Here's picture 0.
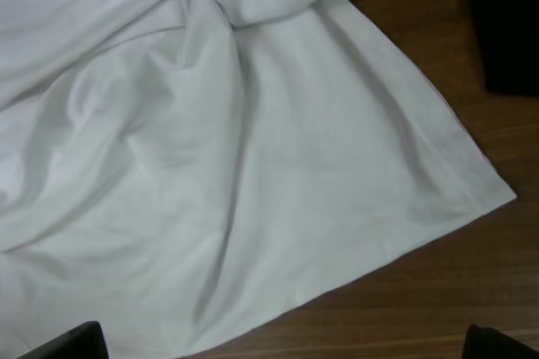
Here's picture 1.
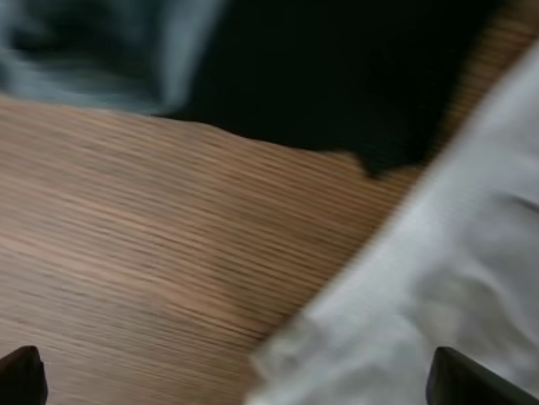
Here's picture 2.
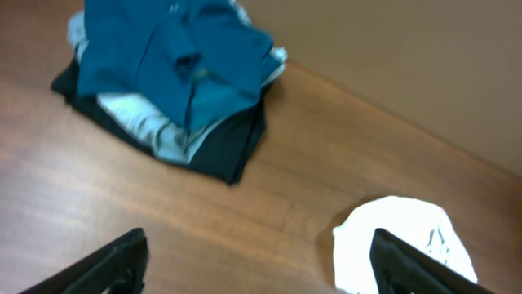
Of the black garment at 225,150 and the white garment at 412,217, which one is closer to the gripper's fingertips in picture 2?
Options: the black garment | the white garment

the black garment

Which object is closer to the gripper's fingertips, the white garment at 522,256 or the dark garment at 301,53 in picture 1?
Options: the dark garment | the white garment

the dark garment

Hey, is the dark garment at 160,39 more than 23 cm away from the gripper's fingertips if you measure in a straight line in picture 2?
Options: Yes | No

Yes

